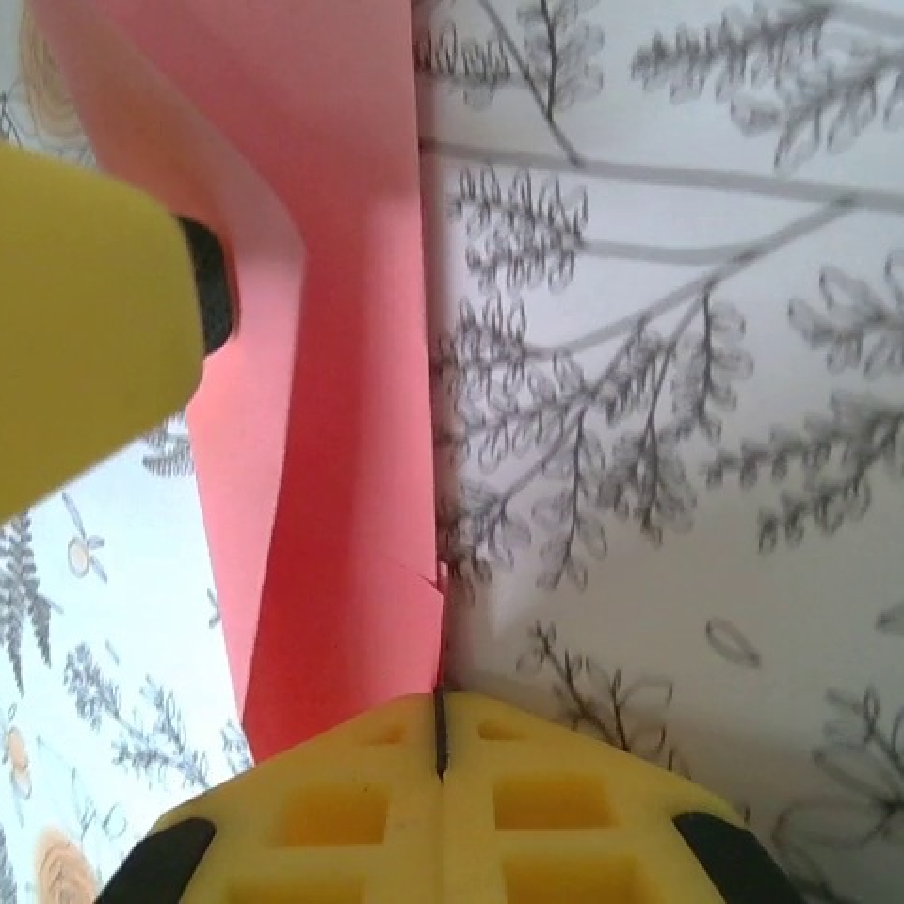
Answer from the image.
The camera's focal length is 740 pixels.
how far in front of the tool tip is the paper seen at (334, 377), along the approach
2.3 centimeters
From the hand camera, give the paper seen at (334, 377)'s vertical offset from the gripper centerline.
3.9 centimeters up
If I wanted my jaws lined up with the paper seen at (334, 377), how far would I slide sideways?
1.4 centimeters to the left
